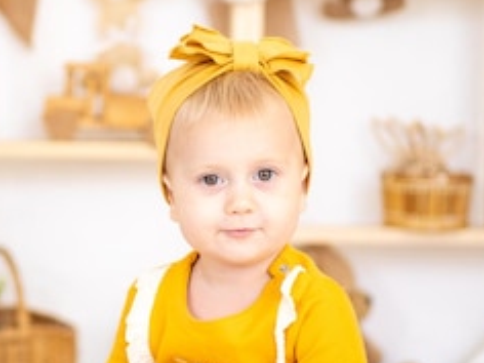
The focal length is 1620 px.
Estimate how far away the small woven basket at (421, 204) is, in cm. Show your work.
Edges: (382, 200), (471, 201)
Physical span ≈ 18.0 cm
Span in the image = sqrt((471 - 382)^2 + (201 - 200)^2) = 89 px
Depth = focal length * physical span / span in the image = 1620 * 18.0 / 89 = 327.6 cm
